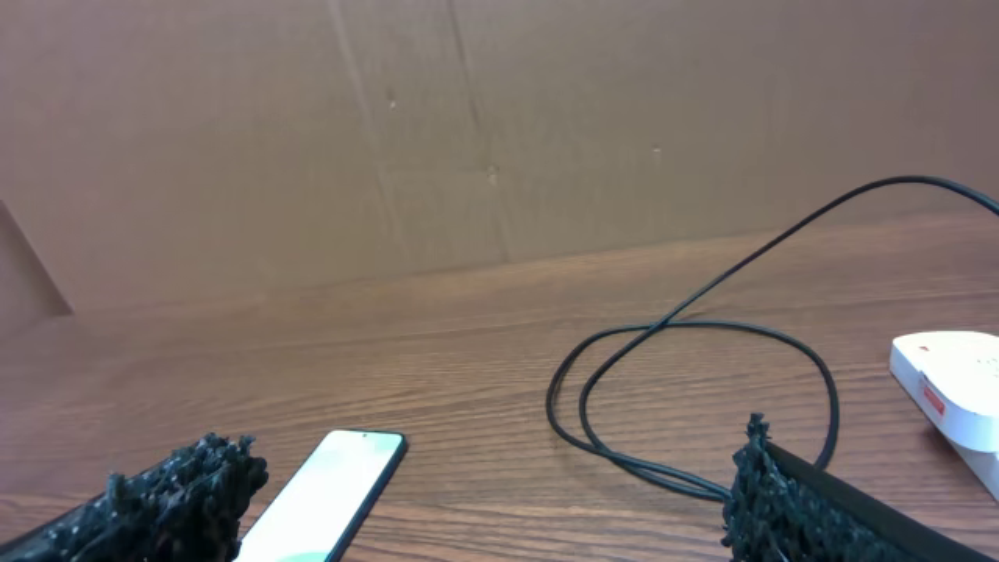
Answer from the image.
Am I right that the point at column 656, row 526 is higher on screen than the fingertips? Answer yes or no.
no
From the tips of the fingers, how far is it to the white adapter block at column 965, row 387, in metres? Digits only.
0.286
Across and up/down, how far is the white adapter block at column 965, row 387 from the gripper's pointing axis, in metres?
right by 0.236, then down by 0.084
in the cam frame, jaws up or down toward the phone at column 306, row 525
down
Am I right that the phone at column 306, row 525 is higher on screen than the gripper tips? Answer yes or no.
no
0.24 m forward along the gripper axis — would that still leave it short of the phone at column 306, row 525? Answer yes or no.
no
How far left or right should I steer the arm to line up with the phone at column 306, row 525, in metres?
left by 0.125
